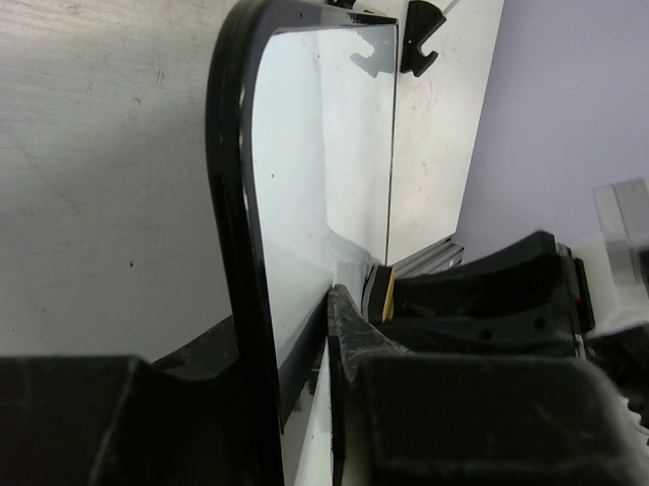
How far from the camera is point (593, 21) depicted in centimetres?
63.7

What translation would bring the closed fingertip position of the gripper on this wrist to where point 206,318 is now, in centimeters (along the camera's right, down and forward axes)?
(-7.9, 3.8, 15.3)

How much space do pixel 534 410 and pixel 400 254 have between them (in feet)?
1.84

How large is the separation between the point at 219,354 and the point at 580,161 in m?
0.79

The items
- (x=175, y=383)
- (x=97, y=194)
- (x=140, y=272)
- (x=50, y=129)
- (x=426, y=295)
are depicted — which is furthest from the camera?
(x=426, y=295)

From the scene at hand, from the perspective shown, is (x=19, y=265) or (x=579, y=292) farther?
(x=579, y=292)

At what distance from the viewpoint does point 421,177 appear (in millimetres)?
571

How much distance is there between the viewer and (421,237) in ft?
2.10

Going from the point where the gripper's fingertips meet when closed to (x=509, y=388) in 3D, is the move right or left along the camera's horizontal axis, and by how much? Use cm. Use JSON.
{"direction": "right", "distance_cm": 2.1}

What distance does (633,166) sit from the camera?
0.65 metres

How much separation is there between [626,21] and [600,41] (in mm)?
36

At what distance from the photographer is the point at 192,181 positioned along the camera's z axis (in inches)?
10.20

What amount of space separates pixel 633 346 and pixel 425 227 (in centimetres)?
40.4

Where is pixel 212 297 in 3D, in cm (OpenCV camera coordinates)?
(-7.9, 3.8, 30.2)

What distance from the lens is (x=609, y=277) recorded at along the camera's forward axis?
0.21 m

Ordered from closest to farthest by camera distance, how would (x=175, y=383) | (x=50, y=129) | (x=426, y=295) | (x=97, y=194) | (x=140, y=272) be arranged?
1. (x=175, y=383)
2. (x=50, y=129)
3. (x=97, y=194)
4. (x=140, y=272)
5. (x=426, y=295)

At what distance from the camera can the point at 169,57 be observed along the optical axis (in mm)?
224

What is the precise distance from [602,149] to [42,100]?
78.6cm

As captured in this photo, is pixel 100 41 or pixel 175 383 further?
pixel 100 41

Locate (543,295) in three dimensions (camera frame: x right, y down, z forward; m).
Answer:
(0.140, 0.030, 0.244)

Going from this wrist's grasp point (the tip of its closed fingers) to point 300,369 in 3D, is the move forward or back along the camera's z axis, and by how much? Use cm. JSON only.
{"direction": "back", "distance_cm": 3.2}

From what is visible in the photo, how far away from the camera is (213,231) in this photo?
0.935 feet

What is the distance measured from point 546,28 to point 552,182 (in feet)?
0.86

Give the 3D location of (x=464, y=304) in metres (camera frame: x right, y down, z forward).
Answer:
(0.106, 0.041, 0.284)

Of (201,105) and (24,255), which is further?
(201,105)

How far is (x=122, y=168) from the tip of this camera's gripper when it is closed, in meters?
0.14

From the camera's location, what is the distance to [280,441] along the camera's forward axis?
9.2cm
